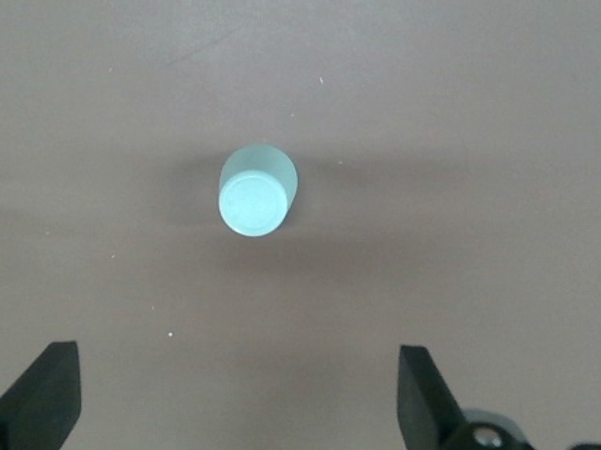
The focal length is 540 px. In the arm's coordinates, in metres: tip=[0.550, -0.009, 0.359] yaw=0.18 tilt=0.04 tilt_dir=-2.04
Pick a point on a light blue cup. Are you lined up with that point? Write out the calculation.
Light blue cup: pixel (259, 179)
Where the gripper would land: (271, 184)
Error right in the picture ≈ -0.009 m
Error up in the picture ≈ 0.004 m
Picture right, in the arm's axes = (cos(yaw), sin(yaw)) = (cos(0.18), sin(0.18)) = (0.984, 0.179)
Picture up, in the arm's axes = (-sin(yaw), cos(yaw)) = (-0.179, 0.984)
Move = error right · picture right + error up · picture up = -0.009 · (0.984, 0.179) + 0.004 · (-0.179, 0.984) = (-0.010, 0.002) m
New position = tip + move = (0.550, -0.009) + (-0.010, 0.002) = (0.540, -0.007) m
Length of the move = √((-0.010)² + 0.002²) = 0.010 m
Lined up (within 0.02 m)? 0.010 < 0.02, so yes
